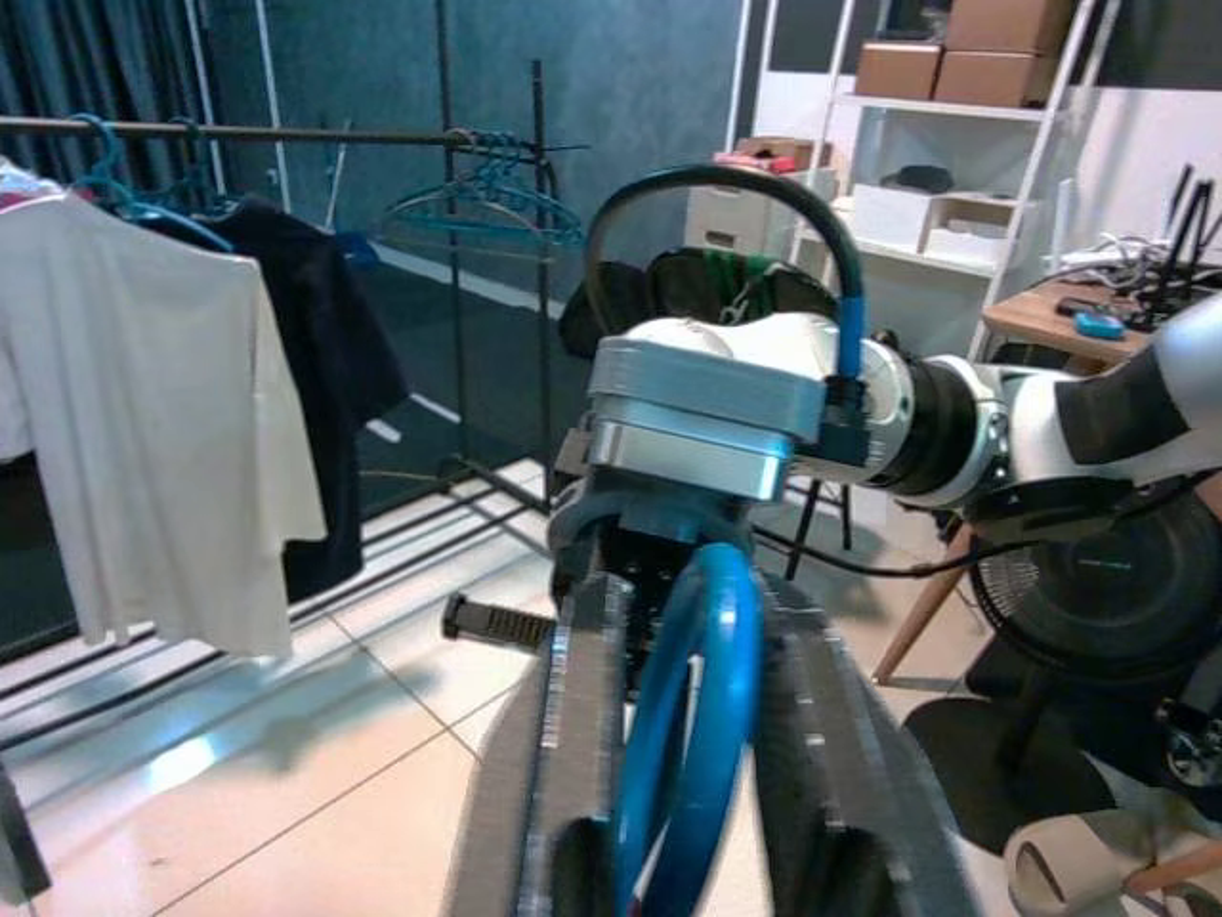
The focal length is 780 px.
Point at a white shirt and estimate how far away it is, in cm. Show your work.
Pixel: (155, 440)
Opposite edges: (39, 462), (292, 388)
Size in the image = √((292 - 39)² + (462 - 388)²) = 264 px
Actual size ≈ 36.0 cm
Distance from the camera = focal length × actual size / size in the image = 780 × 36.0 / 264 = 106.4 cm
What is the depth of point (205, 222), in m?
0.910
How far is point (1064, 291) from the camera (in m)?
1.497
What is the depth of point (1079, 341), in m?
1.229
